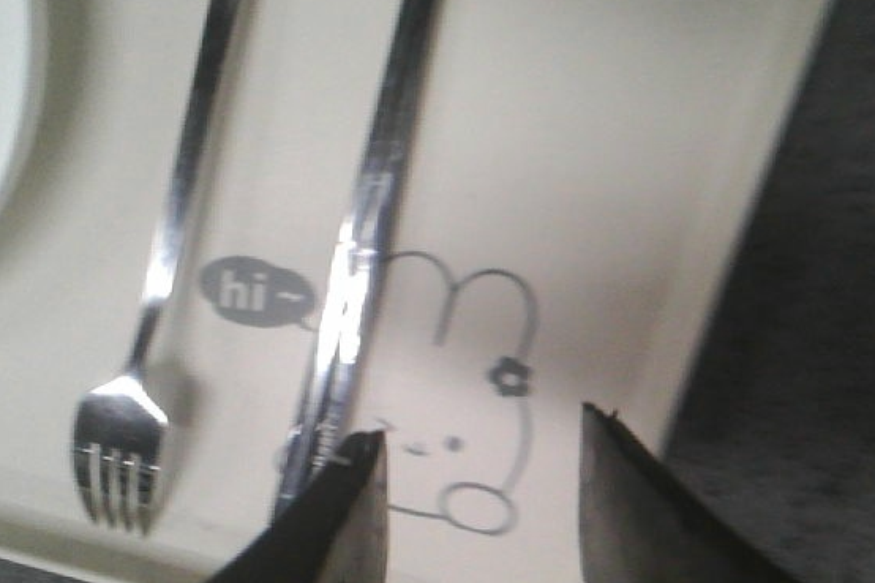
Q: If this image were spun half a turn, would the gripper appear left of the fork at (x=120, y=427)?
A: Yes
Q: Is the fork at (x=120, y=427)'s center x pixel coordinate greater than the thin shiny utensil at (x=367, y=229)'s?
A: No
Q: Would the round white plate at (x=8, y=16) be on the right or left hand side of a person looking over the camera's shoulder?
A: Left
